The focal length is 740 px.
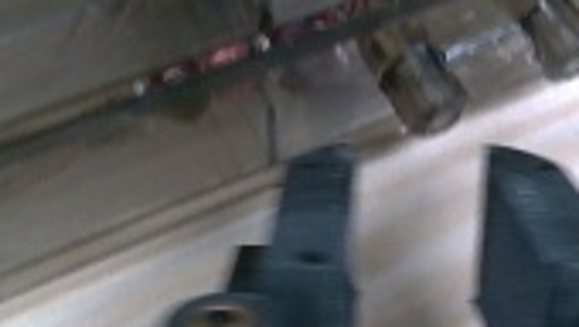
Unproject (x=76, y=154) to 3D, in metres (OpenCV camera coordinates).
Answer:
(-0.028, -0.001, 0.101)

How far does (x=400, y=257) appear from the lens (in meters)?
0.12

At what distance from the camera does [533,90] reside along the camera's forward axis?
0.447 feet

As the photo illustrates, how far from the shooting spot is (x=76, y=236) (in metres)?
0.12

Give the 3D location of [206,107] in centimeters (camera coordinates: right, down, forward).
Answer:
(-1.1, -0.8, 10.4)

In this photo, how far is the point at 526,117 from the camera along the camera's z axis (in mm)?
134

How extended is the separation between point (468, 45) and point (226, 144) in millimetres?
41

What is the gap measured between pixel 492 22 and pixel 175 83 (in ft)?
0.17

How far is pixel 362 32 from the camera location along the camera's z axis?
10.4 cm

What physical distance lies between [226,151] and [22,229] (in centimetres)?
3.2

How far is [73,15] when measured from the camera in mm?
80

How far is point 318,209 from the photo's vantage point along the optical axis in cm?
8.7

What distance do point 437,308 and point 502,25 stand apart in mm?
46

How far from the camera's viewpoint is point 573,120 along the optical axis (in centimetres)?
13.3

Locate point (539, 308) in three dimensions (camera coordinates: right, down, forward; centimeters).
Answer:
(2.7, 1.5, 7.5)

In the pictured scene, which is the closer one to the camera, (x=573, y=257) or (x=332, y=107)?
(x=573, y=257)

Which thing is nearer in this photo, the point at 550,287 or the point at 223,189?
the point at 550,287

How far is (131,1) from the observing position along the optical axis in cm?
8.2

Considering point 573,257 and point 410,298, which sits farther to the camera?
point 410,298

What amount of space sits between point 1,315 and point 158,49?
2.16 inches

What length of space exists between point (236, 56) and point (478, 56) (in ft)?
0.13
